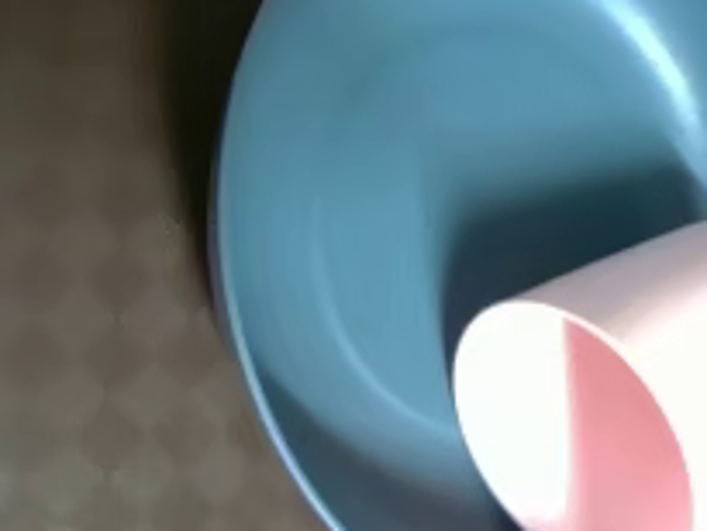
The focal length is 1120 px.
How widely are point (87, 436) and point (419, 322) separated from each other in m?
0.087

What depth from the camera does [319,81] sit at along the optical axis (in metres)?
0.282

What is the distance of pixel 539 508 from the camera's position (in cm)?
29.7

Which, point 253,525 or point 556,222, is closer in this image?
point 253,525

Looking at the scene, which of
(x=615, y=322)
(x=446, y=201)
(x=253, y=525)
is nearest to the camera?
(x=615, y=322)

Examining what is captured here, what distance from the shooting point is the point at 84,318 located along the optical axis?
26.4 cm

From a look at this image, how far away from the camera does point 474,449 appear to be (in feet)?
0.987

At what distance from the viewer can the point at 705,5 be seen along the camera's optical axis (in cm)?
31.8

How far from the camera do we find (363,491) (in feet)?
0.900

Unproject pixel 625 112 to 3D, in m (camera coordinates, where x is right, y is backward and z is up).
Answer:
(0.084, -0.335, 0.047)

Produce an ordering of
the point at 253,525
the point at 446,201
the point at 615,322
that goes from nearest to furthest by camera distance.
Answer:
the point at 615,322 → the point at 253,525 → the point at 446,201

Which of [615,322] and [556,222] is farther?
[556,222]

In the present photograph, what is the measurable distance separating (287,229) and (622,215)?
11.2cm

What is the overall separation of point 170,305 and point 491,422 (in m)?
0.089

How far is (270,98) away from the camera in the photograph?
26.7 cm

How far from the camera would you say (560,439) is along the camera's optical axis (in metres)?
0.300

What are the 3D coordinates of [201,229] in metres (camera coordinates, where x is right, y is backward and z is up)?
(-0.035, -0.277, 0.009)

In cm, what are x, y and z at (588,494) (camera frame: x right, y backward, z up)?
(6.2, -29.3, -5.9)

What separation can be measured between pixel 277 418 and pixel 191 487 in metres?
0.038

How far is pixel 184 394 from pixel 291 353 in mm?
26

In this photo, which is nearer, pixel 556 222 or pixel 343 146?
pixel 343 146

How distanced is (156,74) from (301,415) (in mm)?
88

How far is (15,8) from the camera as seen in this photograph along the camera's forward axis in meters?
0.258
